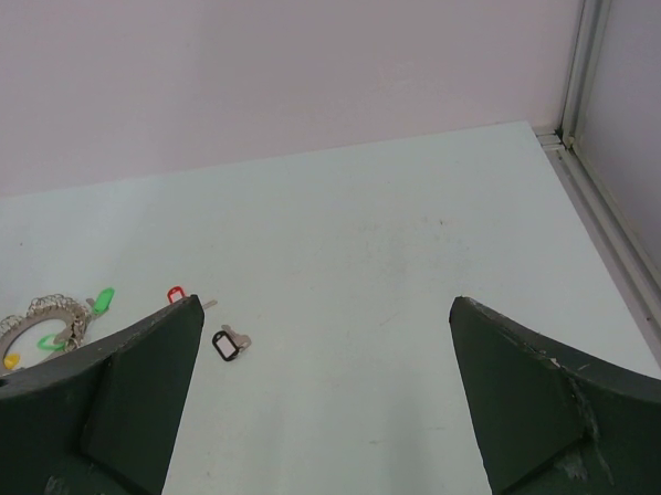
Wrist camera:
- the spot at pixel <609, 457> z distance from camera: 6.5 centimeters
- the spot at pixel <156, 124> z distance from camera: 76.9 centimeters
- the spot at pixel <333, 161> z distance from camera: 74.7 centimeters
- the spot at pixel <605, 190> z distance from camera: 60.6 centimeters
- the spot at pixel <416, 431> z distance from camera: 39.9 centimeters
- the spot at pixel <570, 295> z distance from camera: 46.9 centimeters
- the spot at pixel <84, 161> camera distance: 83.6 centimeters
